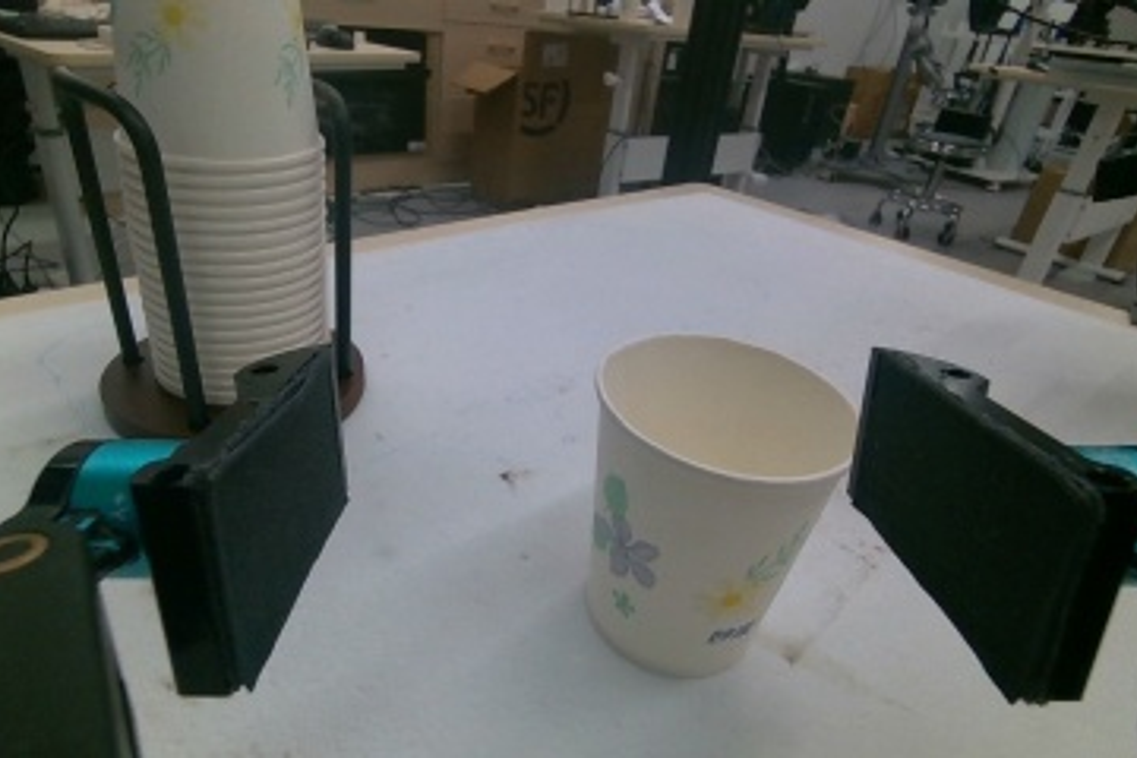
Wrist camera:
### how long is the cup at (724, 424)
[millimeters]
96 mm

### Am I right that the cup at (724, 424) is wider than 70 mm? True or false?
False

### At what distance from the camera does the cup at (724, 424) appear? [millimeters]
216 mm

